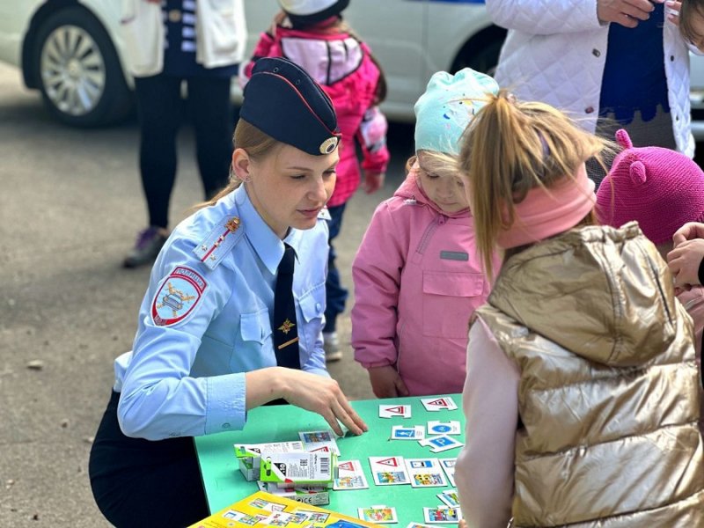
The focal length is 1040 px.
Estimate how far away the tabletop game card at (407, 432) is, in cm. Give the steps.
Opposite edges: (391, 433), (425, 433)
True size ≈ 7.6 cm
Size in pixels = 425 - 391 = 34 px
Depth = focal length * true size / size in pixels = 1040 * 7.6 / 34 = 232.5 cm
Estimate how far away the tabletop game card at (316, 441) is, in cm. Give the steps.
Opposite edges: (300, 440), (336, 440)
True size ≈ 7.7 cm
Size in pixels = 336 - 300 = 36 px
Depth = focal length * true size / size in pixels = 1040 * 7.7 / 36 = 222.4 cm
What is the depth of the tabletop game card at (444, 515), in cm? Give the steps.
Opposite edges: (423, 514), (460, 514)
True size ≈ 7.2 cm
Size in pixels = 460 - 423 = 37 px
Depth = focal length * true size / size in pixels = 1040 * 7.2 / 37 = 202.4 cm
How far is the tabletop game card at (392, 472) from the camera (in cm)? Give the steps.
Opposite edges: (371, 470), (406, 470)
True size ≈ 7.4 cm
Size in pixels = 406 - 371 = 35 px
Depth = focal length * true size / size in pixels = 1040 * 7.4 / 35 = 219.9 cm
